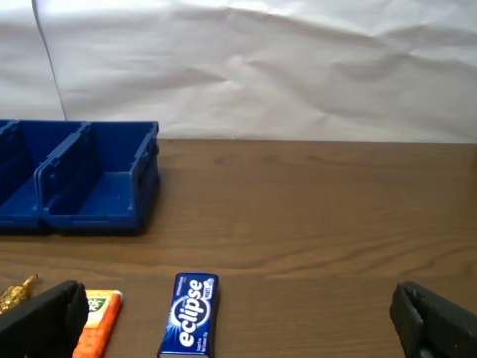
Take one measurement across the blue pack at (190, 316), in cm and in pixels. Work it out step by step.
Actual span ≈ 3.7 cm
Opposite edges: (168, 314), (215, 319)
Apparent span = sqrt((215 - 168)^2 + (319 - 314)^2) = 47 px
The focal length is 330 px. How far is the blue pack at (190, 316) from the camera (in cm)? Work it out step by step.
Distance = focal length * actual span / apparent span = 330 * 3.7 / 47 = 26.0 cm
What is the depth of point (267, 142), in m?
0.622
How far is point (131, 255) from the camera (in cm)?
34.9
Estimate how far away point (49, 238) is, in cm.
36.6
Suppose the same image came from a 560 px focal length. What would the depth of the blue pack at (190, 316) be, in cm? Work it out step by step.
Distance = focal length * actual span / apparent span = 560 * 3.7 / 47 = 44.1 cm
